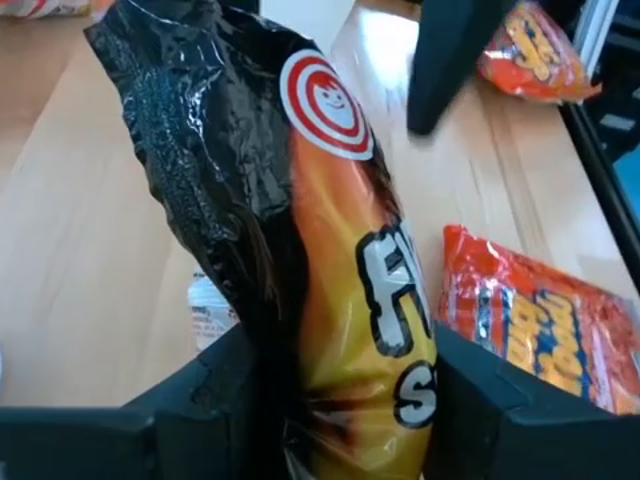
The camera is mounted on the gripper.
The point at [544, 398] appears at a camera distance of 6 centimeters.
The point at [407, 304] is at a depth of 8 centimeters.
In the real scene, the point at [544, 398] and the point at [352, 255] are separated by 4 centimeters, point to point.
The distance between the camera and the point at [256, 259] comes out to 8 centimeters.
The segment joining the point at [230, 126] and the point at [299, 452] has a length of 6 centimeters.
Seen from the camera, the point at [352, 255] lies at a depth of 8 centimeters.
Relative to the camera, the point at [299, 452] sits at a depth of 8 centimeters.
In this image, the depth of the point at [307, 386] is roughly 8 centimeters.
